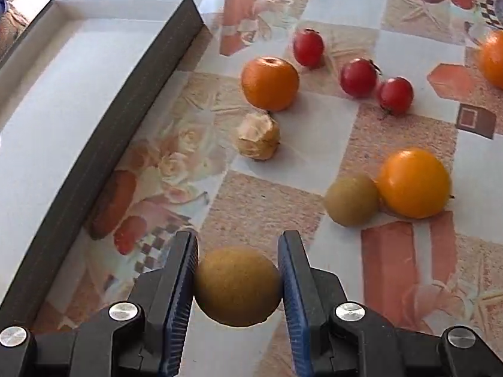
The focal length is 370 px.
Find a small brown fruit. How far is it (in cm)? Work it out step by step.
Pixel: (258, 133)
Edge pixels: (252, 158), (263, 113)
Apparent size = sqrt((263 - 252)^2 + (158 - 113)^2) = 46 px
True size ≈ 2.6 cm
Depth = focal length * true size / apparent size = 370 * 2.6 / 46 = 20.9 cm
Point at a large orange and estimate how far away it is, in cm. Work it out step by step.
Pixel: (268, 79)
Edge pixels: (241, 83), (299, 83)
Apparent size = 299 - 241 = 58 px
True size ≈ 3.4 cm
Depth = focal length * true size / apparent size = 370 * 3.4 / 58 = 21.7 cm
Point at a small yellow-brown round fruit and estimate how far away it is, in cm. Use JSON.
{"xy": [238, 290], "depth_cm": 9.6}
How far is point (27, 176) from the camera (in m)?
0.272
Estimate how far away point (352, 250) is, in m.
0.176
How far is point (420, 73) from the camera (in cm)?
21.4
